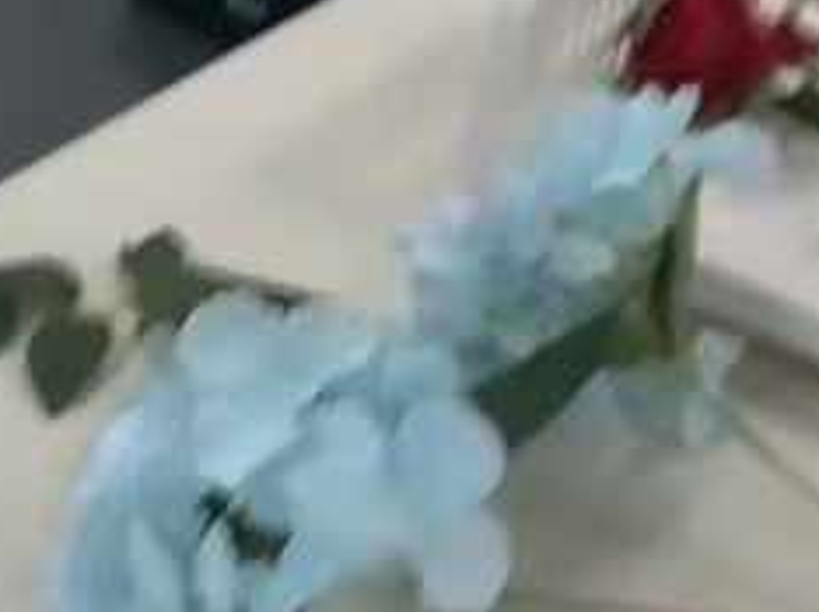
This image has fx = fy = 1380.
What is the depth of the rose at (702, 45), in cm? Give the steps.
True size ≈ 6.7 cm
Opposite edges: (658, 11), (755, 86)
Size in pixels = sqrt((755 - 658)^2 + (86 - 11)^2) = 123 px
Distance from the camera = focal length * true size / size in pixels = 1380 * 6.7 / 123 = 75.2 cm
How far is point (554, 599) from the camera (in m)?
0.49
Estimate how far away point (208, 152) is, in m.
0.67
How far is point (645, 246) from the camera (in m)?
0.51
